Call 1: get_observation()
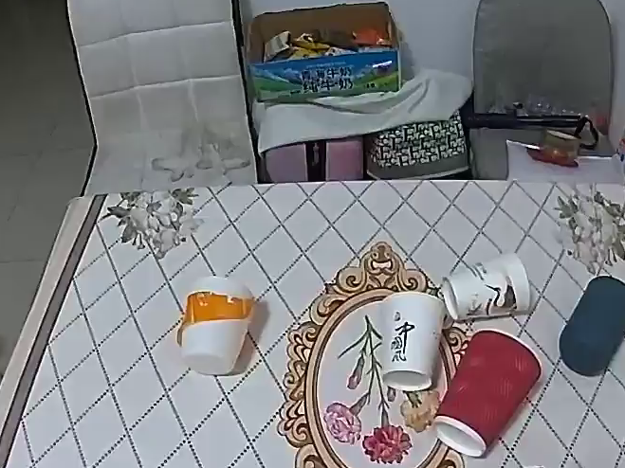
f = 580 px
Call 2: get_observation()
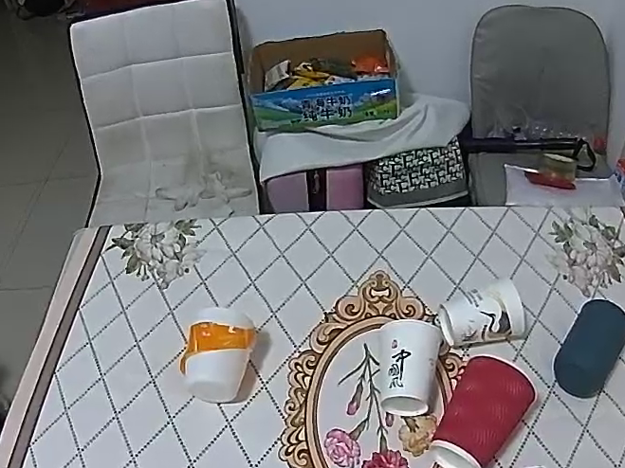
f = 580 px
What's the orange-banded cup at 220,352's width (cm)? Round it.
8 cm
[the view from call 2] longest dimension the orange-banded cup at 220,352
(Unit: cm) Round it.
11 cm
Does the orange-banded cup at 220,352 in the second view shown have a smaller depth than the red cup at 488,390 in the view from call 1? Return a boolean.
False
